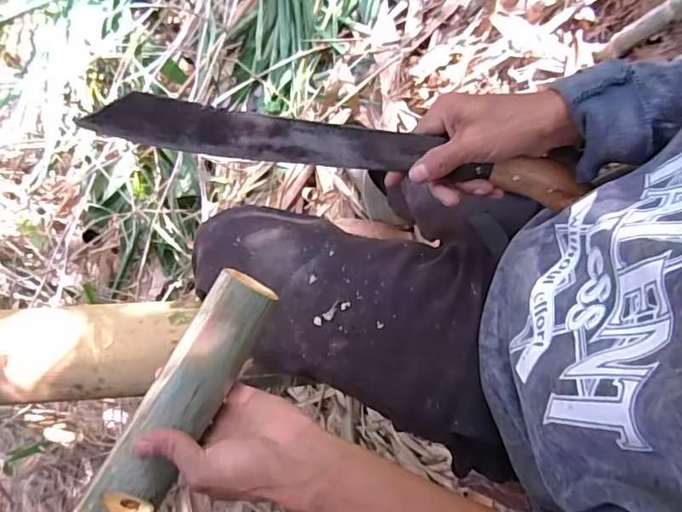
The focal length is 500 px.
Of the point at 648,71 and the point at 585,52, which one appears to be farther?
the point at 585,52

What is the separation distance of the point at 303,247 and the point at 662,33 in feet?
2.668

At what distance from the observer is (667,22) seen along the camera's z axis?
2.802ft

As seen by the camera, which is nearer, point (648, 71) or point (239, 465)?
point (239, 465)

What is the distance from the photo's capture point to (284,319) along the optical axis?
0.477 m

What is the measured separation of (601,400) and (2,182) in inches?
80.67

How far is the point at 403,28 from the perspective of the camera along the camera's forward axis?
1.208m

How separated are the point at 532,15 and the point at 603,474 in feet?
3.278

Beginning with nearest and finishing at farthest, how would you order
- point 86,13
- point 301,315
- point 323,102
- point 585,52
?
1. point 301,315
2. point 585,52
3. point 323,102
4. point 86,13

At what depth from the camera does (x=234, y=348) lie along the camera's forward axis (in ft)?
1.208

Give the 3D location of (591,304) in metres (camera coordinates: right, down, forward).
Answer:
(0.164, 0.032, 0.330)

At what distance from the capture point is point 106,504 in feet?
1.183

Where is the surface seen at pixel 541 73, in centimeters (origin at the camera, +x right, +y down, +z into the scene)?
(39.7, -36.1, 99.4)

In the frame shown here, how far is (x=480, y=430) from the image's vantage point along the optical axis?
1.357 ft

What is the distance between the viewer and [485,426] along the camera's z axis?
41.6 centimetres

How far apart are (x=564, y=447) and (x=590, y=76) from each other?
0.260m

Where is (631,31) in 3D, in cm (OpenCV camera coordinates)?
(51.6, -39.9, 89.3)

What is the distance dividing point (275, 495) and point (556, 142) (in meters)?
0.330

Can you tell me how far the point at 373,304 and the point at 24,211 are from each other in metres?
1.746

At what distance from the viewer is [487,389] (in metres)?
0.404

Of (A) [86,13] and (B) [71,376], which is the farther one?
(A) [86,13]

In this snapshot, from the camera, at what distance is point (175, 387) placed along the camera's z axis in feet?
1.175

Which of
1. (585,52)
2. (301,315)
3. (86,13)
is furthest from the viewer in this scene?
(86,13)
